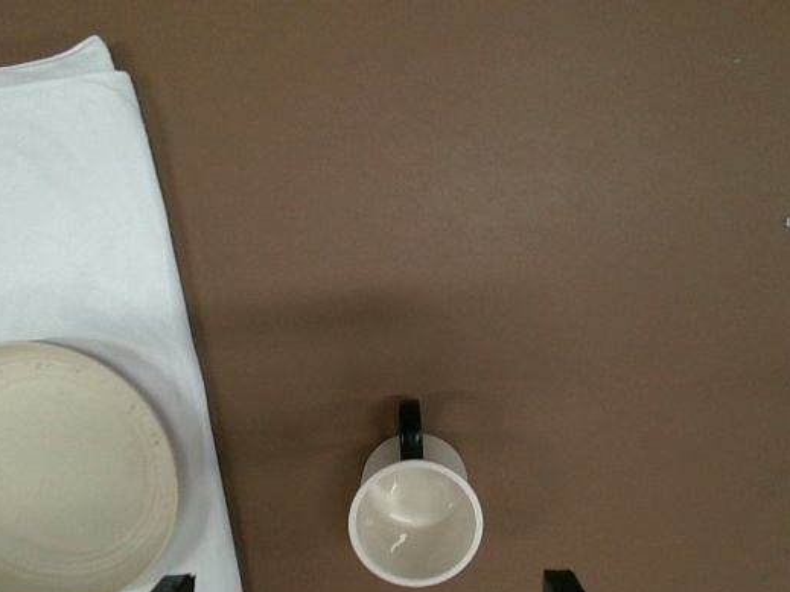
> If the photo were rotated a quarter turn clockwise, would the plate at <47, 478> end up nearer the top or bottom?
top
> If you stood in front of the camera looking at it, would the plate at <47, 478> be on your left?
no
